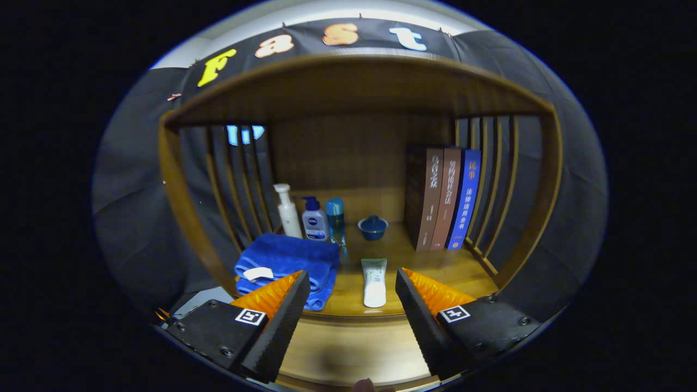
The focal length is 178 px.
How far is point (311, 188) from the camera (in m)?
0.501
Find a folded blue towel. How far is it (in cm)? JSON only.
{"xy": [288, 261], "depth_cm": 29.3}
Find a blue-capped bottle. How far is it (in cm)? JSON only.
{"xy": [315, 219], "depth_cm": 42.2}
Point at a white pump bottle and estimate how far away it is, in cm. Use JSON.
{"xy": [287, 210], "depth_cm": 39.4}
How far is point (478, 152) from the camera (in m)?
0.272
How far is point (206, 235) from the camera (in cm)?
21.9
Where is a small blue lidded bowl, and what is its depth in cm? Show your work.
Position in the image: (373, 227)
Edges: (362, 234), (387, 221)
Apparent size = √((387 − 362)² + (234 − 221)²) = 28 px
Actual size ≈ 7.0 cm
Depth = focal length × actual size / apparent size = 178 × 7.0 / 28 = 44.5 cm
